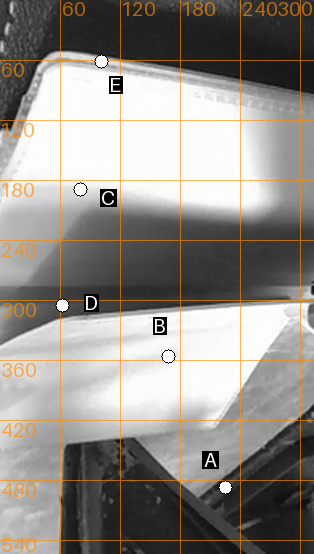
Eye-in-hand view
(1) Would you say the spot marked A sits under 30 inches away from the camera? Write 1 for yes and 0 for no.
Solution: 1
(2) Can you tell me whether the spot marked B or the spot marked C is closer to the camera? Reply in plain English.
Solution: The spot marked C sits closer.
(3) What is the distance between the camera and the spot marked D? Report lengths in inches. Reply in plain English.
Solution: About 5.7 inches from the camera.
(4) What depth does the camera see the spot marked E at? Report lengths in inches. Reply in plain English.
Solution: About 3.9 inches from the camera.
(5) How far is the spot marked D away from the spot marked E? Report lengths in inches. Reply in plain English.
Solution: ~2.3 inches
